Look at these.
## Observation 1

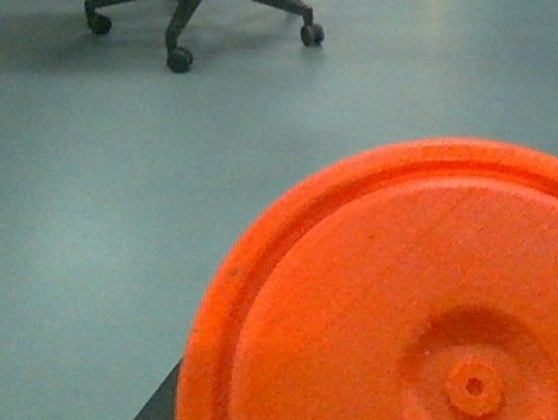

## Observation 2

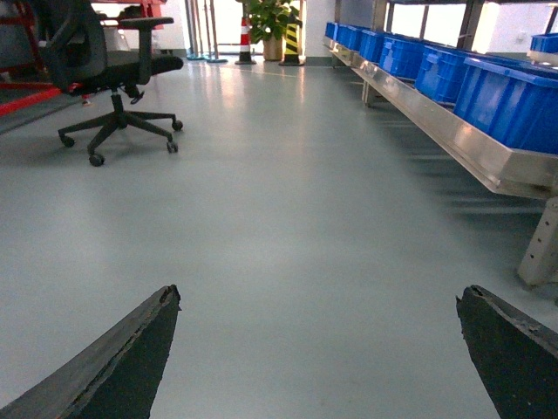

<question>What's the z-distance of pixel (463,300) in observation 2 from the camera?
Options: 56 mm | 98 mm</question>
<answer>98 mm</answer>
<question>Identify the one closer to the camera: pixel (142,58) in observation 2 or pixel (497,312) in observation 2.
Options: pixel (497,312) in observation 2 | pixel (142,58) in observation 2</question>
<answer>pixel (497,312) in observation 2</answer>
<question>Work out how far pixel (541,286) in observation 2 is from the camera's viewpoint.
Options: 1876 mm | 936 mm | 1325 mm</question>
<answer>936 mm</answer>
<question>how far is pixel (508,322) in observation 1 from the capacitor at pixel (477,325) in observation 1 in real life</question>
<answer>3 mm</answer>
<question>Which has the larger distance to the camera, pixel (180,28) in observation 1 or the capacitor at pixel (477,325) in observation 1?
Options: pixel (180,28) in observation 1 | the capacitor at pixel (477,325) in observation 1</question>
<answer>pixel (180,28) in observation 1</answer>
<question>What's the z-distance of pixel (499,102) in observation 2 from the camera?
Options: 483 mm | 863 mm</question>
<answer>863 mm</answer>
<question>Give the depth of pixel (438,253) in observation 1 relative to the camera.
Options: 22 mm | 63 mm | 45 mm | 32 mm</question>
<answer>63 mm</answer>
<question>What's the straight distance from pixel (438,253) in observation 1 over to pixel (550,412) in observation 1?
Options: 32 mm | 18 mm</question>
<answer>18 mm</answer>
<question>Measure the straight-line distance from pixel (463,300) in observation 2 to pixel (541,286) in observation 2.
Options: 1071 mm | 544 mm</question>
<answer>1071 mm</answer>
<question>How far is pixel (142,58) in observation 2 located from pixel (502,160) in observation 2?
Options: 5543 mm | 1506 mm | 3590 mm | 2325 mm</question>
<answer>1506 mm</answer>
